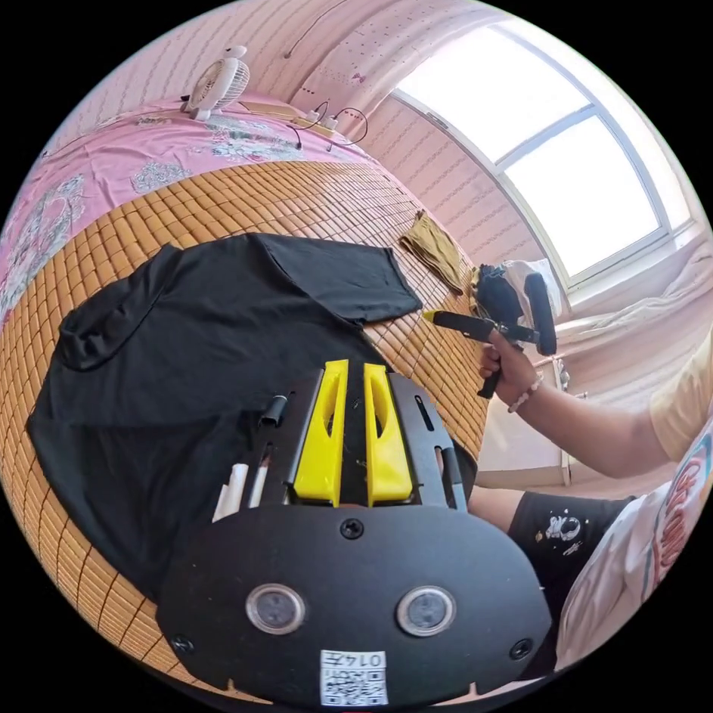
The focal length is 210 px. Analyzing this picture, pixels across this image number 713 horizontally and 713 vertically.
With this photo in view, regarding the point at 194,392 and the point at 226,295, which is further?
the point at 226,295

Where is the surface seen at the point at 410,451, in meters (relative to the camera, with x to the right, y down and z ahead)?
(0.019, 0.034, 0.071)

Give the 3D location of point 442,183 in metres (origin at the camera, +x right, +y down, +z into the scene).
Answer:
(0.571, -1.166, 1.082)

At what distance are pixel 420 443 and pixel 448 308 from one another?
1.689ft

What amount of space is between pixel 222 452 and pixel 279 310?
0.580 feet

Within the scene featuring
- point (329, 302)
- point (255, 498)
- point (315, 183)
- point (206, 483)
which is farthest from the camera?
point (315, 183)

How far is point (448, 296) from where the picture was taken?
0.537 meters

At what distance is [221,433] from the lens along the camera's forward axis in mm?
180

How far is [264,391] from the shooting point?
0.219 m

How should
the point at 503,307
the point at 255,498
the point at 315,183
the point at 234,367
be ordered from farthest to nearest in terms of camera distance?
1. the point at 503,307
2. the point at 315,183
3. the point at 234,367
4. the point at 255,498

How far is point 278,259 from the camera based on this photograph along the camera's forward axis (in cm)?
28.3

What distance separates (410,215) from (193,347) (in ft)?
2.501

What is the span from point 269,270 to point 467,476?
1.614ft

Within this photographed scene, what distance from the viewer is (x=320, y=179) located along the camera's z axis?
44.7 centimetres

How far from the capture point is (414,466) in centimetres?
6.6

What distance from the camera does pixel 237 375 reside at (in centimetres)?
20.9

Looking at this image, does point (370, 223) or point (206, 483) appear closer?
point (206, 483)

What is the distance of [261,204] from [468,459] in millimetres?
625

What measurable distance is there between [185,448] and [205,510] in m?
0.063

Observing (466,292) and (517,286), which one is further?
(466,292)

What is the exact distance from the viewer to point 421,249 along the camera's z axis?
1.711 ft

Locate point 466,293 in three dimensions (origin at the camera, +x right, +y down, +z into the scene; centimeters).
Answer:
(35.9, -20.7, 62.8)

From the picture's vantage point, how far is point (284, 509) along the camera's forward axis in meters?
0.048
